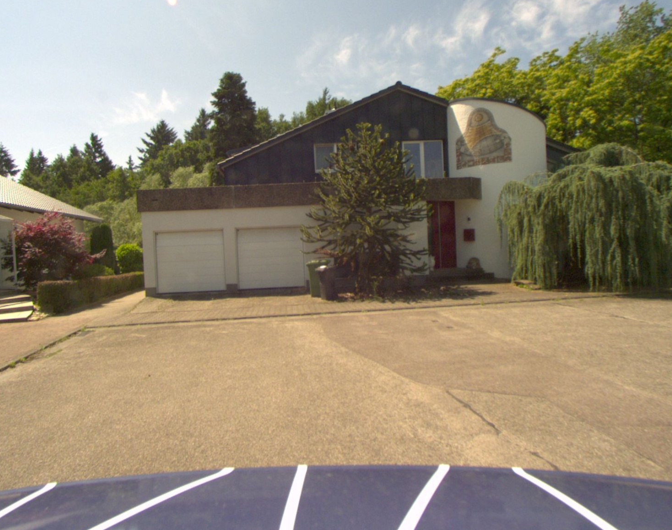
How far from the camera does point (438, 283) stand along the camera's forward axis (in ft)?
47.5

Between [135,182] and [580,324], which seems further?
[135,182]

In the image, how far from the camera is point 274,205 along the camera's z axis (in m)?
13.8

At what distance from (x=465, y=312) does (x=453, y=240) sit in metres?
6.40

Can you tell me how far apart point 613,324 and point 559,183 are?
16.2ft

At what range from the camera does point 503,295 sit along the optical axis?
12.0 meters

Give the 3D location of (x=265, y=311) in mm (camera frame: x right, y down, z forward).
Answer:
(-1927, 1224, 11009)

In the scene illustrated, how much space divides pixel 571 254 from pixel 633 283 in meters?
1.84

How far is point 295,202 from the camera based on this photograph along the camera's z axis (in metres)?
13.8

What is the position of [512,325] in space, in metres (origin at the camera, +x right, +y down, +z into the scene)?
(3.31, 1.14, 8.31)

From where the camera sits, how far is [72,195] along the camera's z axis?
7113 centimetres

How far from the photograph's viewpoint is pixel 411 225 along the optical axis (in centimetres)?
1191

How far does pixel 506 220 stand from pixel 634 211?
181 inches

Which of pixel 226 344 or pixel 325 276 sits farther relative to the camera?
pixel 325 276

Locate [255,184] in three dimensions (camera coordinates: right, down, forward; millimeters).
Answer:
(-3066, -3002, 15371)

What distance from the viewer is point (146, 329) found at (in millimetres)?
9330

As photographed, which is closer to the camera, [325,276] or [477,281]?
[325,276]

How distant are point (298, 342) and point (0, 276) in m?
13.9

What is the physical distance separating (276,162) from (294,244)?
11.3ft

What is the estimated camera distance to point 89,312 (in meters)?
12.7

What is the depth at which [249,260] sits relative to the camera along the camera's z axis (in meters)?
14.0

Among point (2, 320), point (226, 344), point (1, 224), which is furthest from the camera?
point (1, 224)

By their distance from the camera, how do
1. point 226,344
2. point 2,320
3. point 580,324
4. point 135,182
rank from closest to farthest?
1. point 226,344
2. point 580,324
3. point 2,320
4. point 135,182
